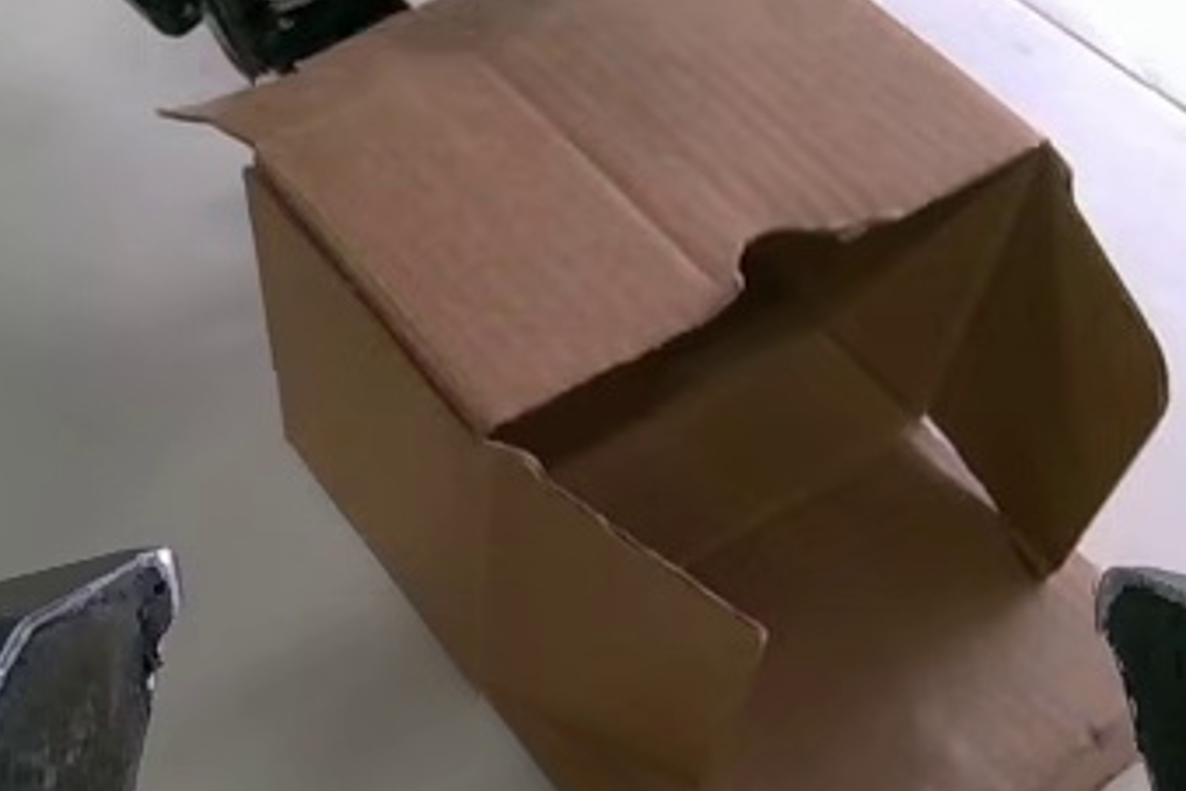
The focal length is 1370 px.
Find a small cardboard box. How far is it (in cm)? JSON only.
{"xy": [638, 239], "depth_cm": 18.1}
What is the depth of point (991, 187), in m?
0.20
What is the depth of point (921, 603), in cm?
22.0
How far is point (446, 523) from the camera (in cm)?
18.6
